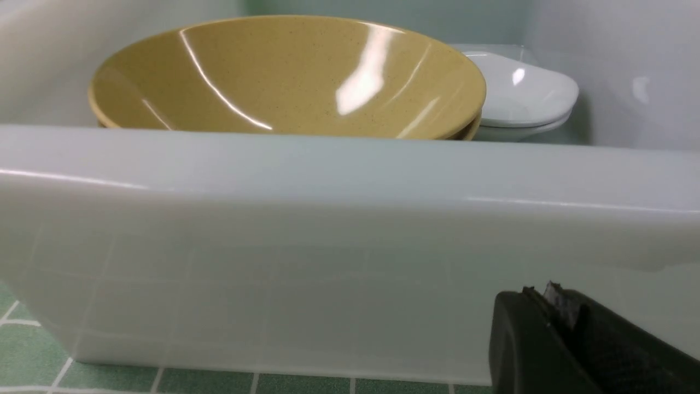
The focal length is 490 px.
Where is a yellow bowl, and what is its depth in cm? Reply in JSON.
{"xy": [319, 75], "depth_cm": 38.1}
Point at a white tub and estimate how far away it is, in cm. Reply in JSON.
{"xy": [304, 255], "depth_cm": 15.8}
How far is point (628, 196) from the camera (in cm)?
13.6
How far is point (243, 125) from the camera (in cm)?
35.7
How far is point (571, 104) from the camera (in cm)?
41.4
